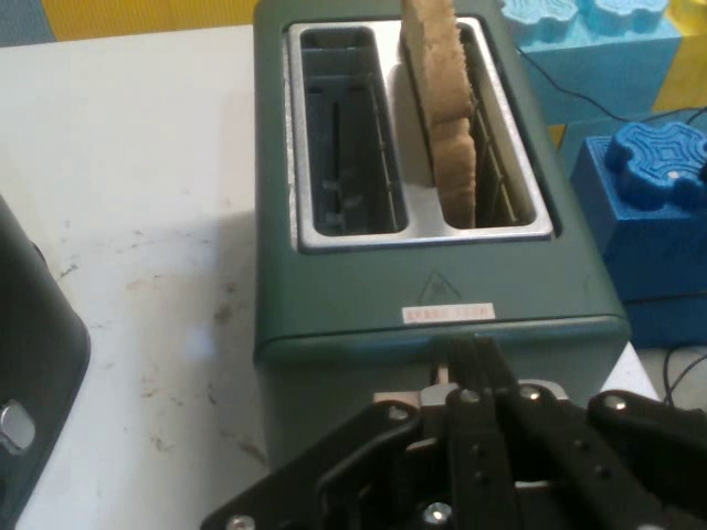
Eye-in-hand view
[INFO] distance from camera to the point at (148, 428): 359 mm
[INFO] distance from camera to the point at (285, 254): 236 mm
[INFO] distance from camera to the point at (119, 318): 404 mm
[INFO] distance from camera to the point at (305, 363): 217 mm
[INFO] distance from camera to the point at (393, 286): 228 mm
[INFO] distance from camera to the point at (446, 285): 229 mm
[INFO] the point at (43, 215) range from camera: 457 mm
